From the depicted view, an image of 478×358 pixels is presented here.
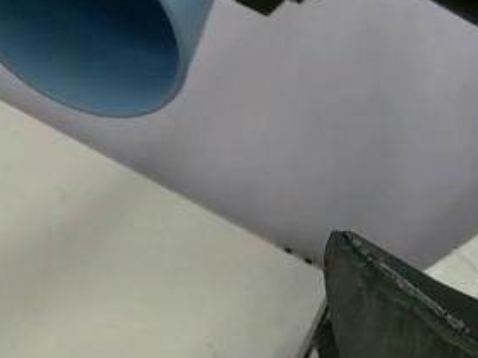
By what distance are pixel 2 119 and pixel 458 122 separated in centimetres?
59.9

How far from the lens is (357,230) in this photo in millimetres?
893

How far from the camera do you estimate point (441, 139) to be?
2.647 ft

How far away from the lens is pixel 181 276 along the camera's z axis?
785 mm

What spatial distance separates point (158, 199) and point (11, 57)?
0.661 meters

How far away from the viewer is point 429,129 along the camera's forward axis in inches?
31.75

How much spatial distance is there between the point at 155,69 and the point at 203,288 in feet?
1.850

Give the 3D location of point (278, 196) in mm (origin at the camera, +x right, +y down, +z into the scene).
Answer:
(50, 23, 913)

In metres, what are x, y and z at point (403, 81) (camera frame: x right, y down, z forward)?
(0.186, -0.113, 0.794)

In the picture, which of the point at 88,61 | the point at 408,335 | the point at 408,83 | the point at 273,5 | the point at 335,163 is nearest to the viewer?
the point at 408,335

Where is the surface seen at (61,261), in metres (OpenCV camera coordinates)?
(-0.200, 0.092, 0.737)

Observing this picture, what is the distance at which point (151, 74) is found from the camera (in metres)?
0.242

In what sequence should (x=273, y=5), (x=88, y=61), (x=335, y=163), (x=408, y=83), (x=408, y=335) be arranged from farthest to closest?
(x=335, y=163)
(x=408, y=83)
(x=273, y=5)
(x=88, y=61)
(x=408, y=335)

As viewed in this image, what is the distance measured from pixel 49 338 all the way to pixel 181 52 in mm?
505

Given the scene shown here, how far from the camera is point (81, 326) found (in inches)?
26.47

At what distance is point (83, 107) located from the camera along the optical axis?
239 millimetres

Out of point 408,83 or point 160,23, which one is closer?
point 160,23

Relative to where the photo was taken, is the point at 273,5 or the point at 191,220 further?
the point at 191,220

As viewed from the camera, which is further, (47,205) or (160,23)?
(47,205)

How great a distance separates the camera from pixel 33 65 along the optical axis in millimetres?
242

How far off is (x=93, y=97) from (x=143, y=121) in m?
0.706

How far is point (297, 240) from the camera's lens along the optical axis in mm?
931

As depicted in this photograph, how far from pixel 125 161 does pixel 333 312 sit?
856 mm
